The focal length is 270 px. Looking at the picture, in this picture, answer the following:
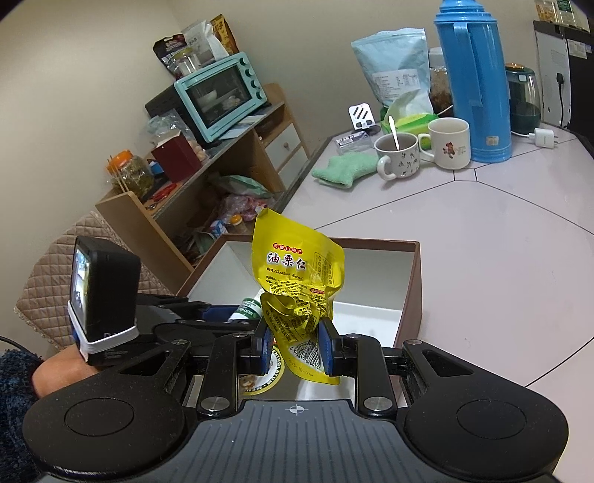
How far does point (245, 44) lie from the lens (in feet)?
3.301

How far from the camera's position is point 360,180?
0.535m

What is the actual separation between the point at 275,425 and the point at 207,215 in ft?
4.049

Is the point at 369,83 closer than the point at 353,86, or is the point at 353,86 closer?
the point at 369,83

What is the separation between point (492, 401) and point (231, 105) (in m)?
1.259

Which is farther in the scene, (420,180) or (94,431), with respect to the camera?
(420,180)

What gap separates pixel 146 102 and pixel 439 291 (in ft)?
4.261

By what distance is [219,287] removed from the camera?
0.352 metres

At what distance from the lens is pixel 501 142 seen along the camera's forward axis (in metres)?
0.388

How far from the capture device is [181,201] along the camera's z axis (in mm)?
1195

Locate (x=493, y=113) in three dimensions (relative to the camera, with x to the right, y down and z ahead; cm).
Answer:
(35.6, -26.0, 35.4)

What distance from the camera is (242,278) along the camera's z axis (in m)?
0.386

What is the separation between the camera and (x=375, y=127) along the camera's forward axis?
2.095 feet

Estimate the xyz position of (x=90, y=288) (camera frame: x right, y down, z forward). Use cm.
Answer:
(-11.7, 1.8, 12.5)

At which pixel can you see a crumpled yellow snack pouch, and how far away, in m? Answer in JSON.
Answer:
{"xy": [297, 275], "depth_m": 0.132}

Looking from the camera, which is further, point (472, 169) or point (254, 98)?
point (254, 98)

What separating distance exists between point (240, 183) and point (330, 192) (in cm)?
65.4

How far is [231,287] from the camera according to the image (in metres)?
0.372
